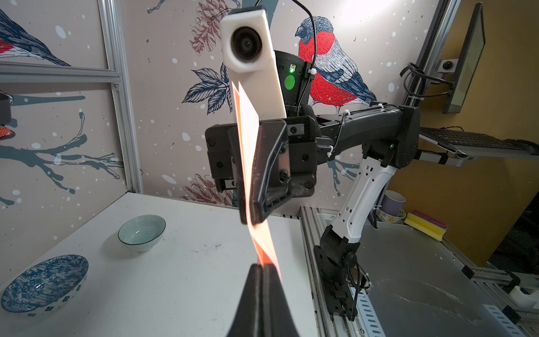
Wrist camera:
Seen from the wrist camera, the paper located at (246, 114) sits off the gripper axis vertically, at 6 centimeters up.
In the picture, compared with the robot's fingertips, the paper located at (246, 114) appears higher.
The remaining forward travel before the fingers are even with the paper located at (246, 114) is 5 centimeters.
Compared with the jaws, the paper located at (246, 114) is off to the left.
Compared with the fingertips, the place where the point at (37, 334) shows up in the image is lower.
